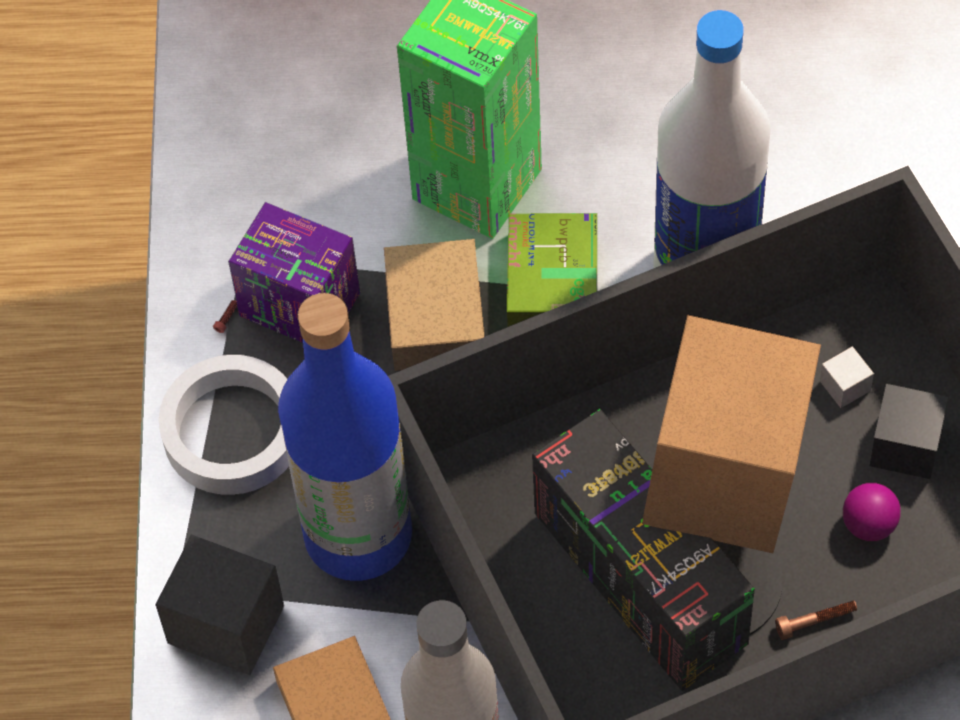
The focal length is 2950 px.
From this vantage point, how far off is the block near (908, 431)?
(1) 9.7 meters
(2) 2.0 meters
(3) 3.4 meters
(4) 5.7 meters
(2) 2.0 meters
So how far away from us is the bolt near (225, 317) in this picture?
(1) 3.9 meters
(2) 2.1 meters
(2) 2.1 meters
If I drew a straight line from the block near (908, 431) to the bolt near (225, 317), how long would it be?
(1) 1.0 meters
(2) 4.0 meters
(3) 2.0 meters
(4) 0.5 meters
(4) 0.5 meters
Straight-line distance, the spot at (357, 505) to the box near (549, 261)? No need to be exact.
0.3 meters
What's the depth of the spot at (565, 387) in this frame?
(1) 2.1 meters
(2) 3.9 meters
(1) 2.1 meters
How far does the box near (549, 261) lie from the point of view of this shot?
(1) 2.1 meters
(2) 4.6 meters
(1) 2.1 meters
